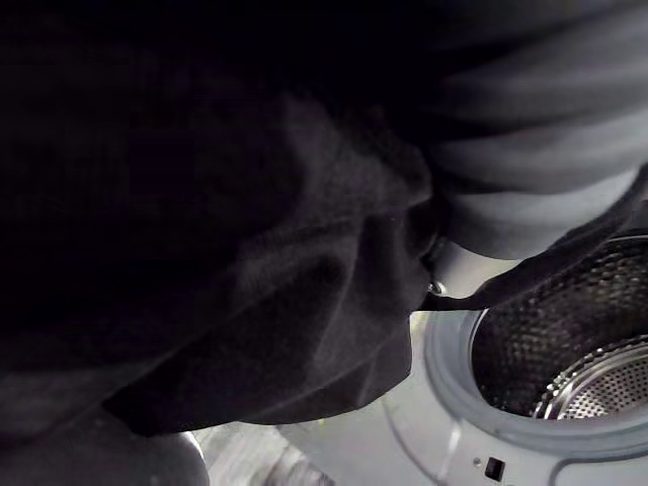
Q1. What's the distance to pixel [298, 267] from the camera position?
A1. 0.068 m

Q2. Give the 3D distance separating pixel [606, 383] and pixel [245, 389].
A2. 0.782 m

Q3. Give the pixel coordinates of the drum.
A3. [567, 343]

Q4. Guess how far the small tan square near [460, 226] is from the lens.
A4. no small tan square visible

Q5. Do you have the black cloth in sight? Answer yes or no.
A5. yes

